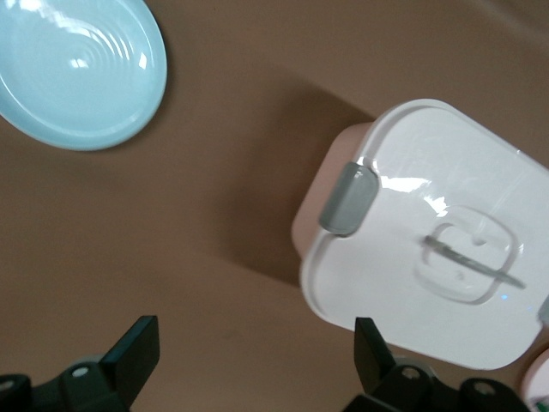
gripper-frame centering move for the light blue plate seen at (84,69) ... 19.6 centimetres left and 19.5 centimetres up.
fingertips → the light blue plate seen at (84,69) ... 34.5 centimetres.
